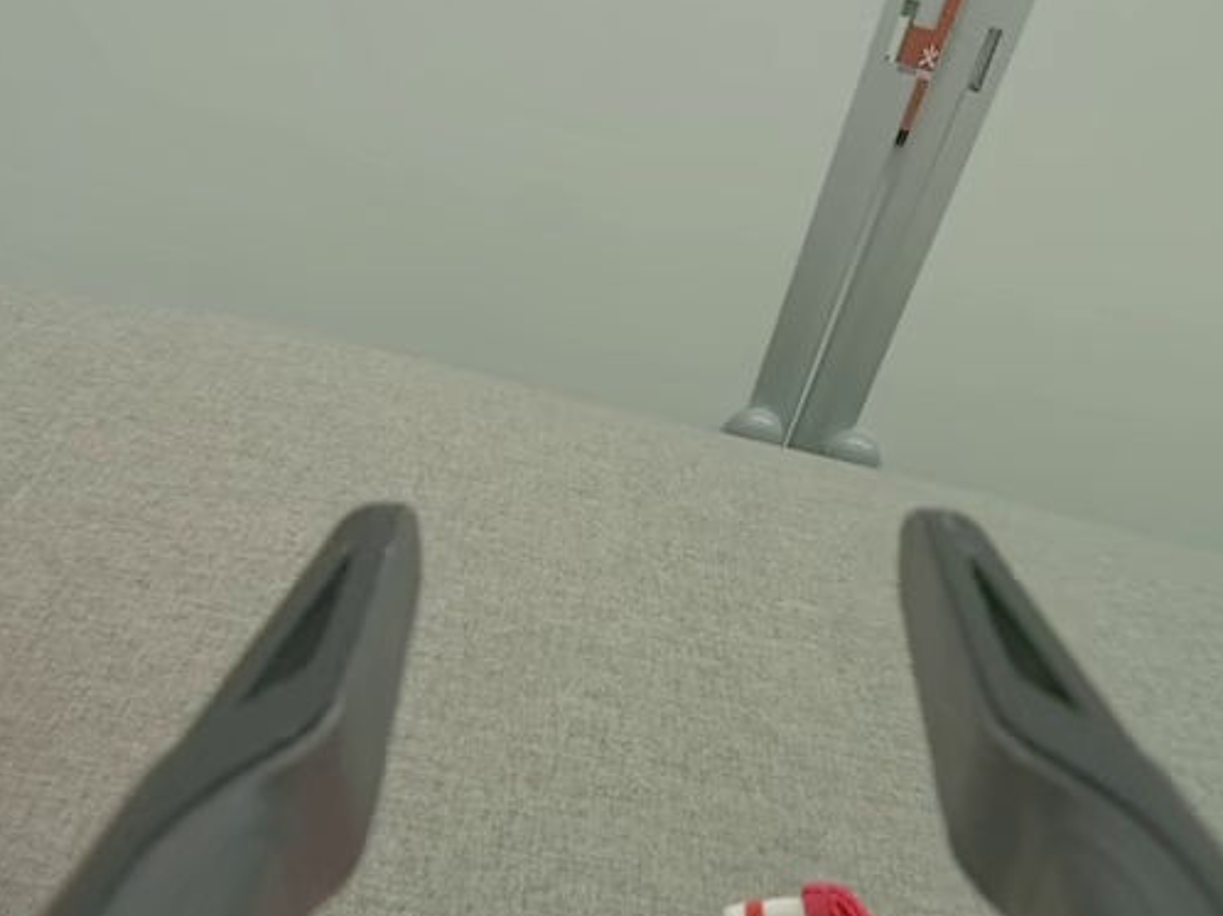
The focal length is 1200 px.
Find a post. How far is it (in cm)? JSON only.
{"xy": [880, 251], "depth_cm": 73.2}
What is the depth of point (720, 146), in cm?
70.2
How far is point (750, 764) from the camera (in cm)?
29.7
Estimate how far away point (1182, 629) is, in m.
0.414
